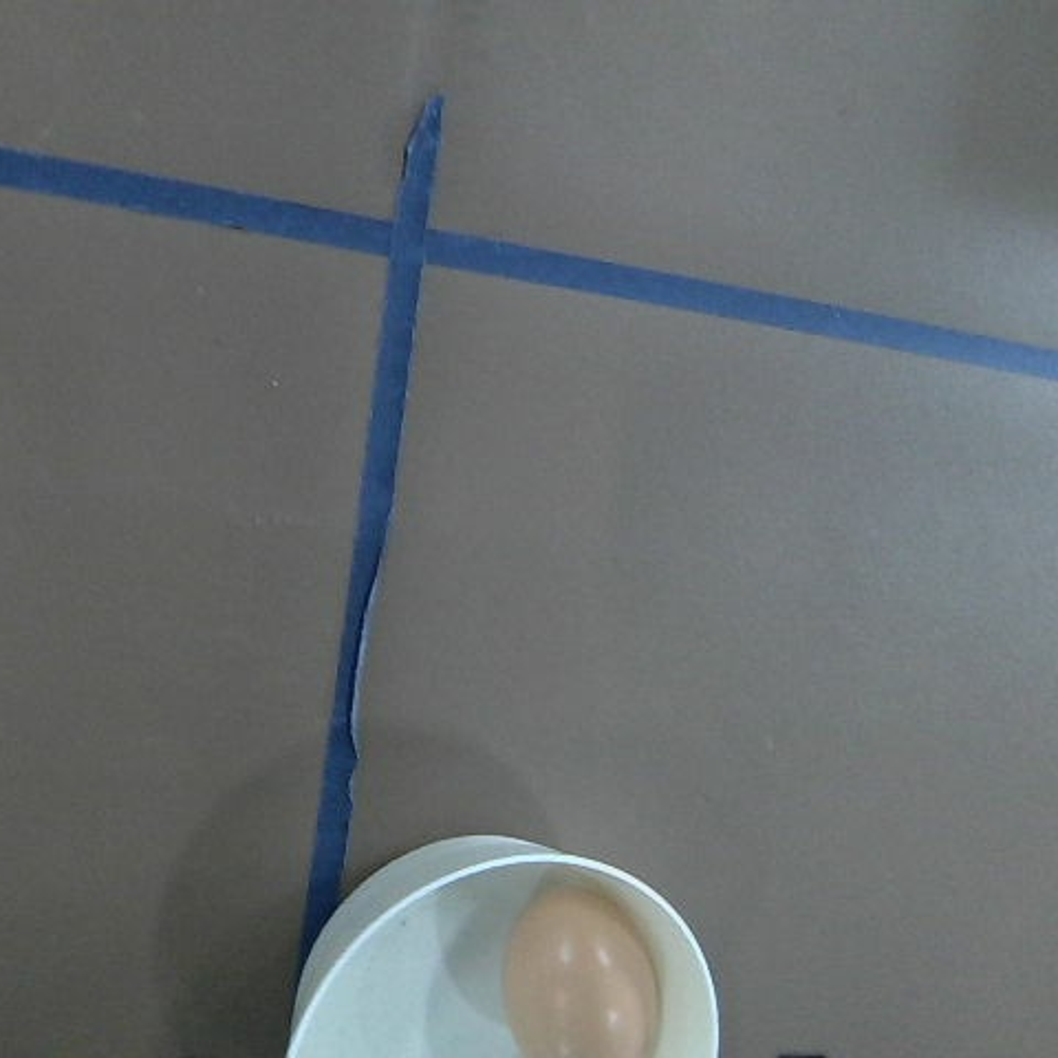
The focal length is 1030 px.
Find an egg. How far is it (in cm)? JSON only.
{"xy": [583, 981], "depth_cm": 28.3}
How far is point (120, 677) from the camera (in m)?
0.267
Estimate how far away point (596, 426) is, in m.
0.300
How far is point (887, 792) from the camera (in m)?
0.344
